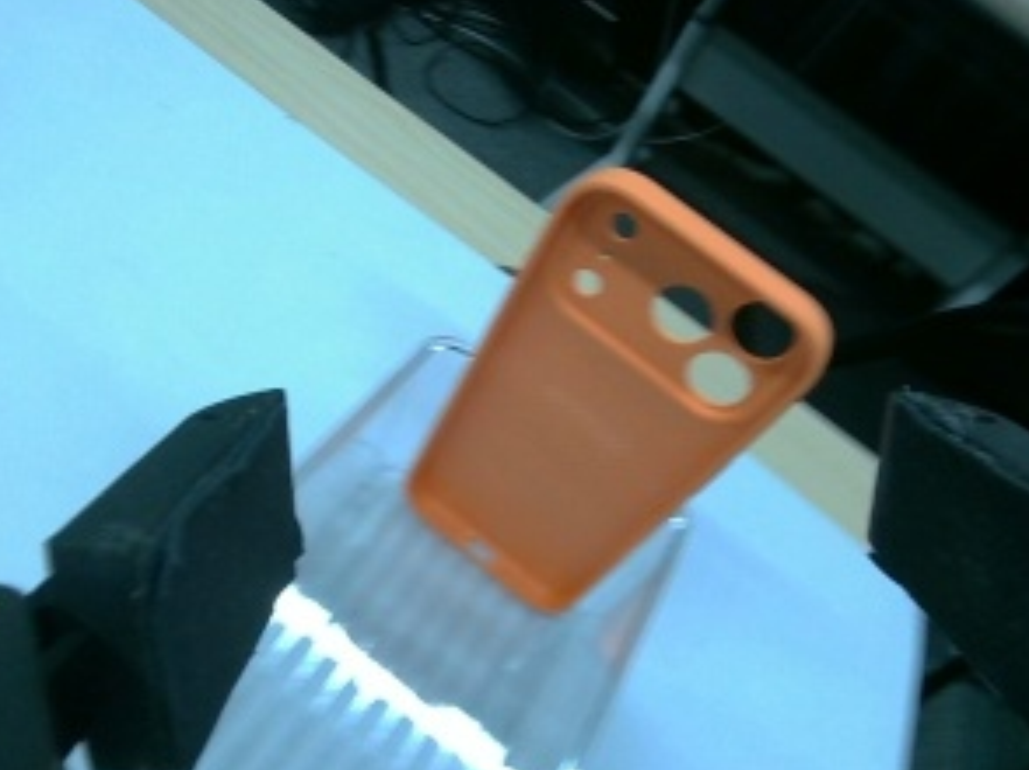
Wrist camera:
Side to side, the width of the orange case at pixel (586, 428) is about 7.3 centimetres.
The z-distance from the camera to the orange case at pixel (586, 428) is 22.5 centimetres.
